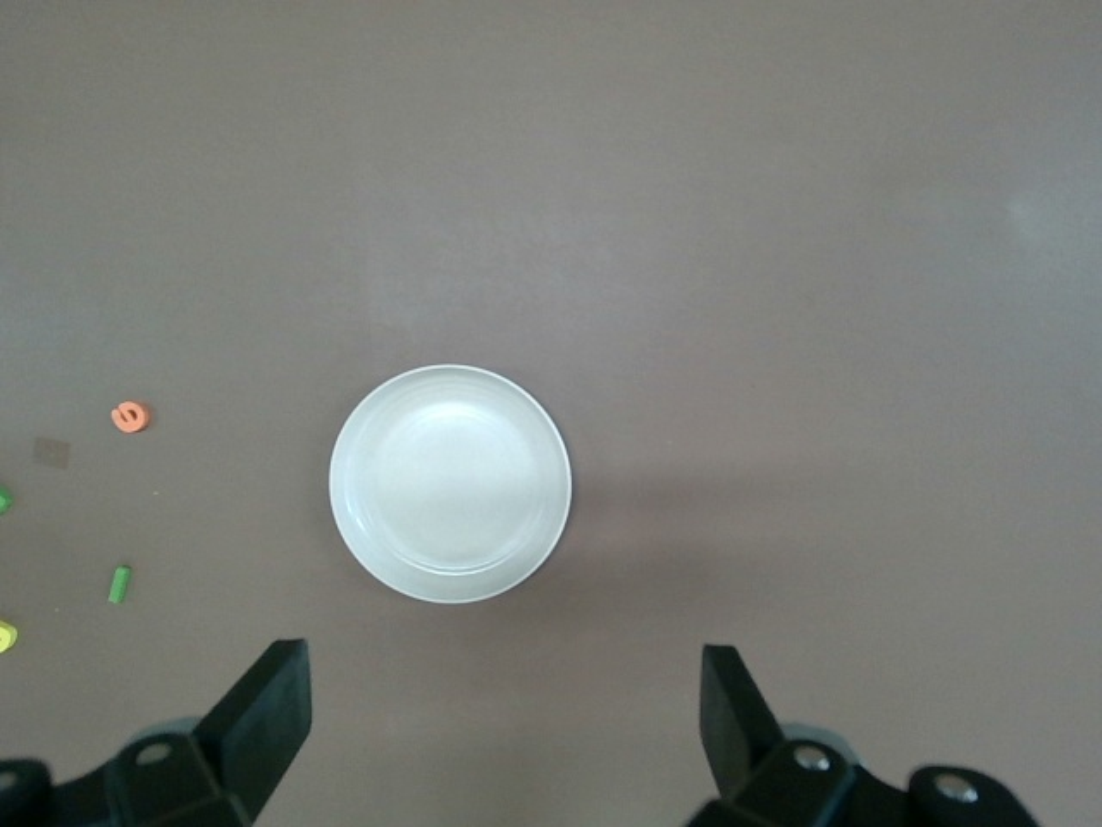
Looking at the picture, what's the actual width of the beige plate? -> 0.199 m
How much distance separates the camera from the beige plate? -> 0.565 m
